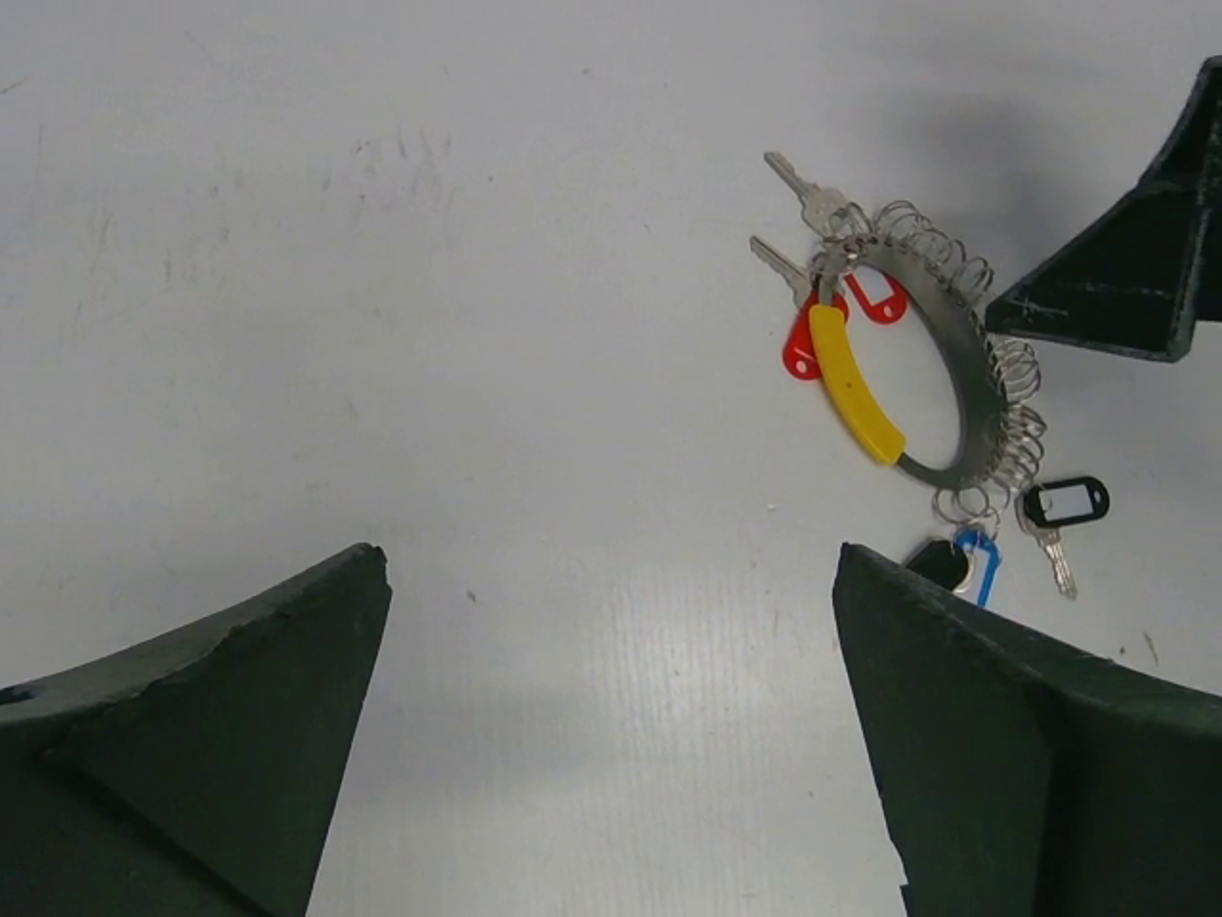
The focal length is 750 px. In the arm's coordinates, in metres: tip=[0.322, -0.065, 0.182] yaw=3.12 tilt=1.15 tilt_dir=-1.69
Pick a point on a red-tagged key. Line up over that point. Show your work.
Red-tagged key: pixel (799, 358)
Where the gripper would land: (531, 611)
Error right in the image ≈ 0.119 m
Error up in the image ≈ 0.120 m
Image right, in the arm's axes = (cos(yaw), sin(yaw)) = (cos(3.12), sin(3.12)) = (-1.000, 0.022)
Image up, in the arm's axes = (-sin(yaw), cos(yaw)) = (-0.022, -1.000)
Move = error right × image right + error up × image up = 0.119 × (-1.000, 0.022) + 0.120 × (-0.022, -1.000) = (-0.122, -0.117) m
Target = tip + move = (0.322, -0.065) + (-0.122, -0.117) = (0.200, -0.182) m
Distance to move = √((-0.122)² + (-0.117)²) = 0.169 m
Lined up before moving (within 0.02 m)? 0.169 ≥ 0.02, so no
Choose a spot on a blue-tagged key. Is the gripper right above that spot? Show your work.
Blue-tagged key: pixel (969, 539)
Where the gripper would land: (531, 611)
Error right in the image ≈ 0.202 m
Error up in the image ≈ 0.038 m
Image right, in the arm's axes = (cos(yaw), sin(yaw)) = (cos(3.12), sin(3.12)) = (-1.000, 0.022)
Image up, in the arm's axes = (-sin(yaw), cos(yaw)) = (-0.022, -1.000)
Move = error right × image right + error up × image up = 0.202 × (-1.000, 0.022) + 0.038 × (-0.022, -1.000) = (-0.203, -0.034) m
Target = tip + move = (0.322, -0.065) + (-0.203, -0.034) = (0.119, -0.099) m
Distance to move = √((-0.203)² + (-0.034)²) = 0.206 m
Lined up (within 0.02 m)? 0.206 ≥ 0.02, so no
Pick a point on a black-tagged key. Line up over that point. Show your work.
Black-tagged key: pixel (1072, 501)
Where the gripper would land: (531, 611)
Error right in the image ≈ 0.262 m
Error up in the image ≈ 0.060 m
Image right, in the arm's axes = (cos(yaw), sin(yaw)) = (cos(3.12), sin(3.12)) = (-1.000, 0.022)
Image up, in the arm's axes = (-sin(yaw), cos(yaw)) = (-0.022, -1.000)
Move = error right × image right + error up × image up = 0.262 × (-1.000, 0.022) + 0.060 × (-0.022, -1.000) = (-0.263, -0.054) m
Target = tip + move = (0.322, -0.065) + (-0.263, -0.054) = (0.059, -0.119) m
Distance to move = √((-0.263)² + (-0.054)²) = 0.268 m
Lined up before moving (within 0.02 m)? 0.268 ≥ 0.02, so no
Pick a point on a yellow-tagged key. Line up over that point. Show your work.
Yellow-tagged key: pixel (881, 438)
Where the gripper would land: (531, 611)
Error right in the image ≈ 0.156 m
Error up in the image ≈ 0.081 m
Image right, in the arm's axes = (cos(yaw), sin(yaw)) = (cos(3.12), sin(3.12)) = (-1.000, 0.022)
Image up, in the arm's axes = (-sin(yaw), cos(yaw)) = (-0.022, -1.000)
Move = error right × image right + error up × image up = 0.156 × (-1.000, 0.022) + 0.081 × (-0.022, -1.000) = (-0.158, -0.078) m
Target = tip + move = (0.322, -0.065) + (-0.158, -0.078) = (0.164, -0.143) m
Distance to move = √((-0.158)² + (-0.078)²) = 0.176 m
Lined up before moving (within 0.02 m)? 0.176 ≥ 0.02, so no
